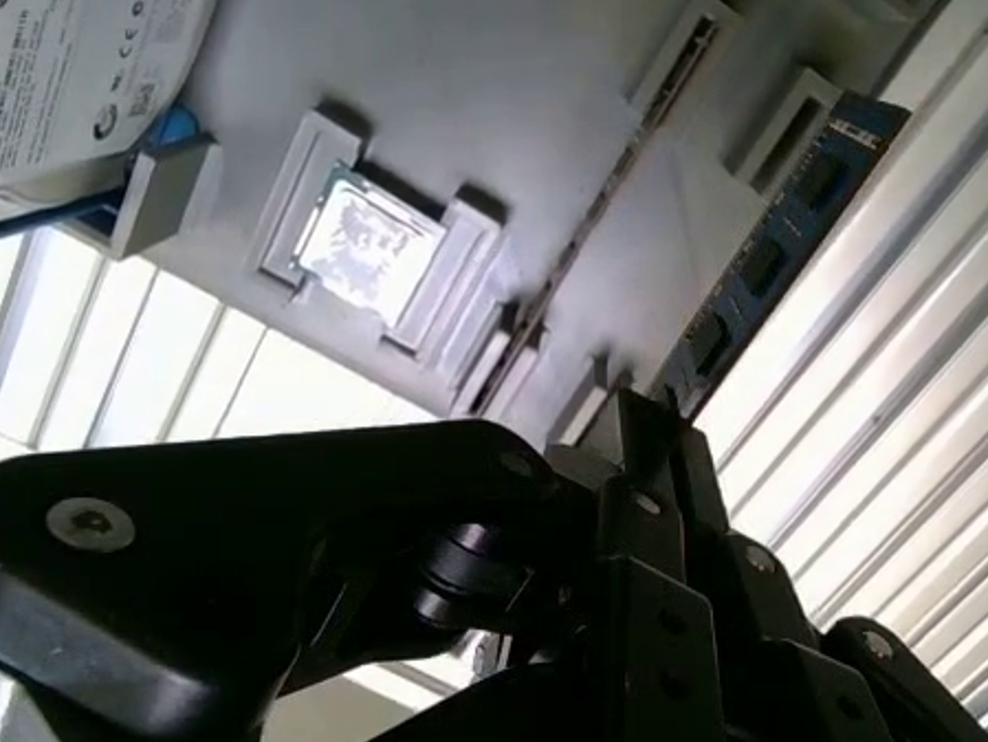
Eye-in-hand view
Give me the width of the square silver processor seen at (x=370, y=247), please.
4 cm.

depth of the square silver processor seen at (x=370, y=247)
27 cm.

